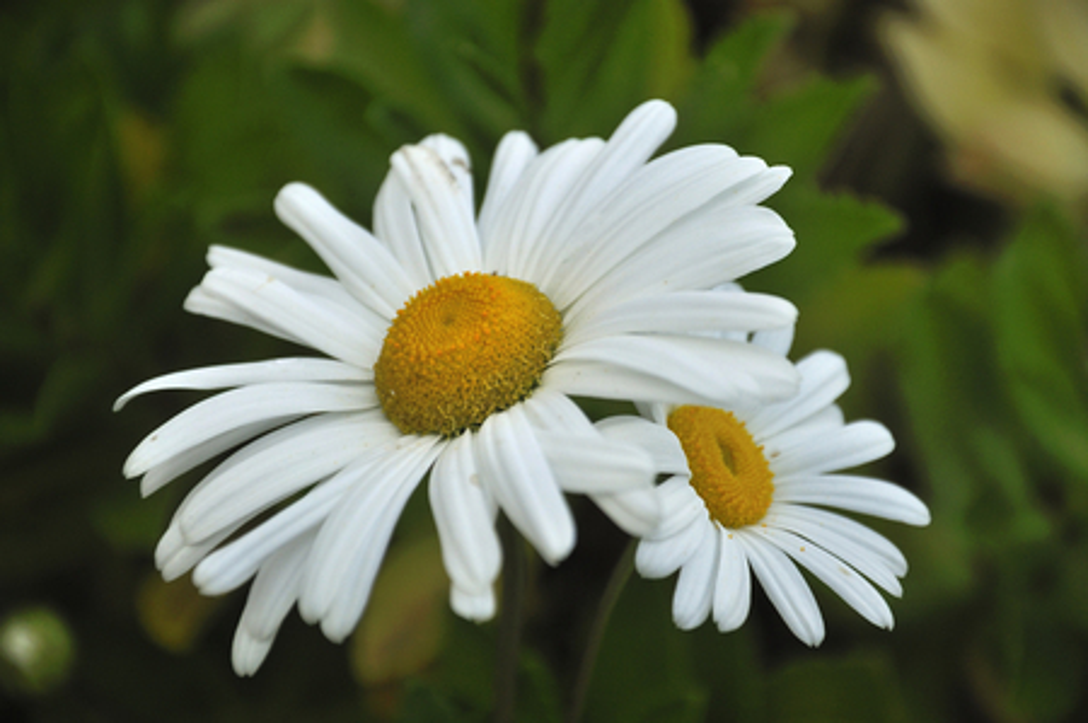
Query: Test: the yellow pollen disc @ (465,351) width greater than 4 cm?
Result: No.
